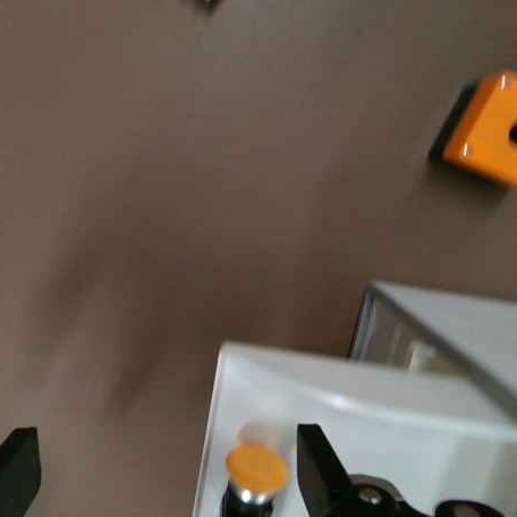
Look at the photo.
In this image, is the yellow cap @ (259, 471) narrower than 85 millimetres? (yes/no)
yes

